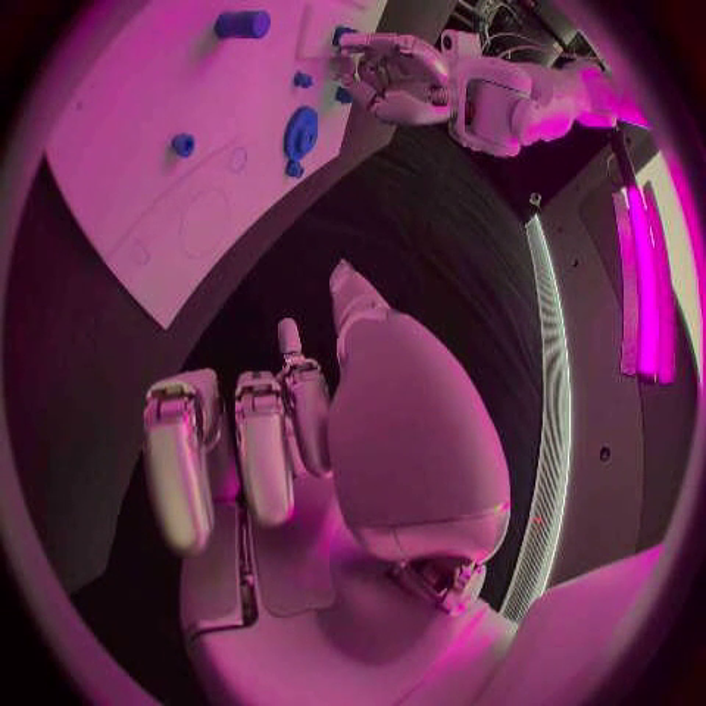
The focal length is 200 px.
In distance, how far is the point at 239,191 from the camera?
0.573ft

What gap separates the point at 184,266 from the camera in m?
0.158

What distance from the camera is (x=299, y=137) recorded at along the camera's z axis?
18.8cm

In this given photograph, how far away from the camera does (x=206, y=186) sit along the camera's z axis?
130 millimetres

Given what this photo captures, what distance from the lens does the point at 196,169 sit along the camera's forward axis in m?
0.108

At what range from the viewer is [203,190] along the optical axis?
0.426 feet

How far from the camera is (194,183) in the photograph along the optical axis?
11.6 cm

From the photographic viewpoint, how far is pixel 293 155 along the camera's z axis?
20.3 cm

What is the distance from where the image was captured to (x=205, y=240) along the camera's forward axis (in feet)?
0.553
